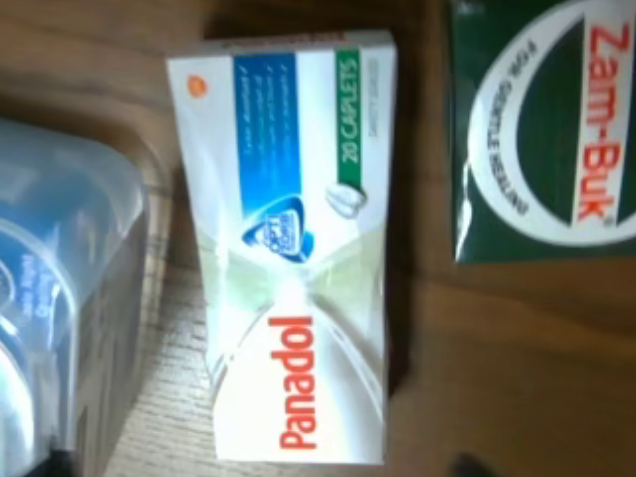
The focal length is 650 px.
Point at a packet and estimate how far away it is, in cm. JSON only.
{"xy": [282, 99], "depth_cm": 14.6}
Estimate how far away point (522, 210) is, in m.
0.15
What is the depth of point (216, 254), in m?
0.16
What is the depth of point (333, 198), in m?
0.15
